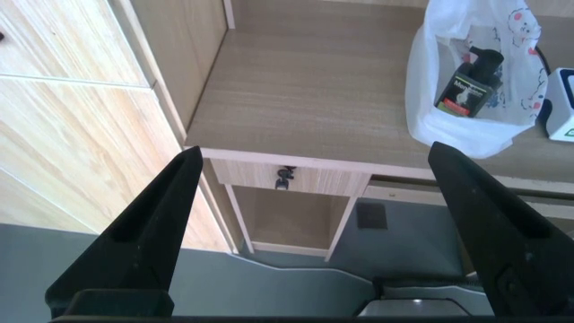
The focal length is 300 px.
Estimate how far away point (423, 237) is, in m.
1.10
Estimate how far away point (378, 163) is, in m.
0.45
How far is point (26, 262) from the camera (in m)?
1.08
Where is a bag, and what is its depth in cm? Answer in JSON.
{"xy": [485, 23], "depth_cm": 55.3}
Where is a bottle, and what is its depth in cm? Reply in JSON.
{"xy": [475, 83], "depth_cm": 41.8}
